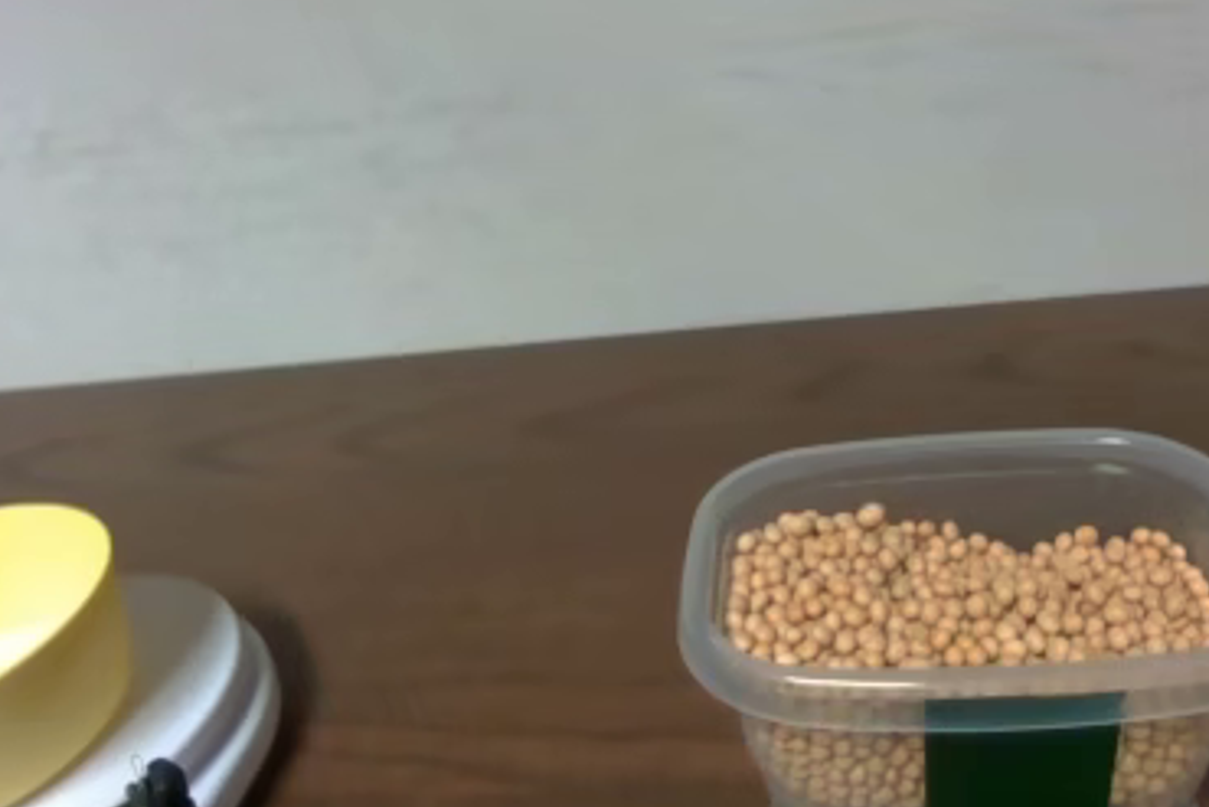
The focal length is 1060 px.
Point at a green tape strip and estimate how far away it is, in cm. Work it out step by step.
Pixel: (1017, 782)
Edges: (927, 764), (1110, 777)
Span in the image = √((1110 − 927)² + (777 − 764)²) = 183 px
Actual span ≈ 4.6 cm
Depth = focal length × actual span / span in the image = 1060 × 4.6 / 183 = 26.6 cm
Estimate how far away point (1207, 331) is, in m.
0.540
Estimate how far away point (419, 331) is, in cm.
63.7
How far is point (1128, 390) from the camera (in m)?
0.496
